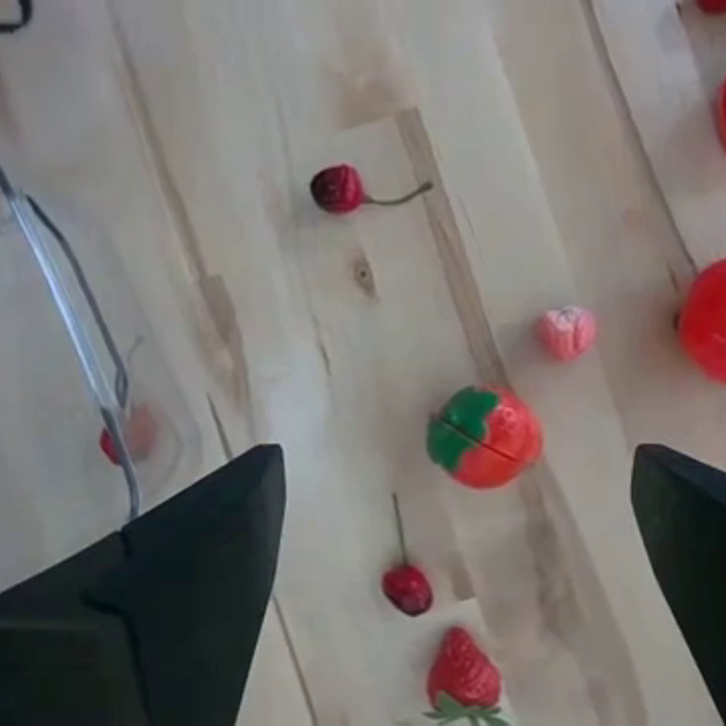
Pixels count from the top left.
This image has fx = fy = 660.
Measure the width of the red-green strawberry at (487, 432) from the image. (Unit: millimeters)
Answer: Probably around 42 millimeters.
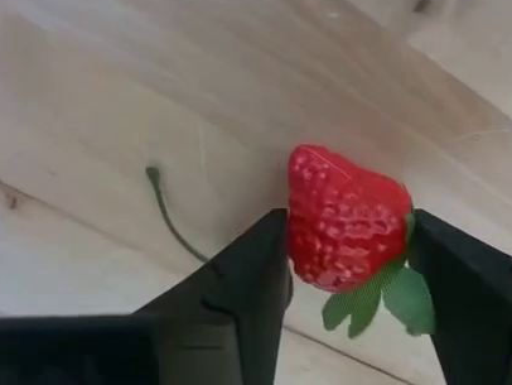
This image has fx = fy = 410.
Measure the width of the red strawberry from the image. (Unit: millimeters)
Answer: Probably around 27 millimeters.
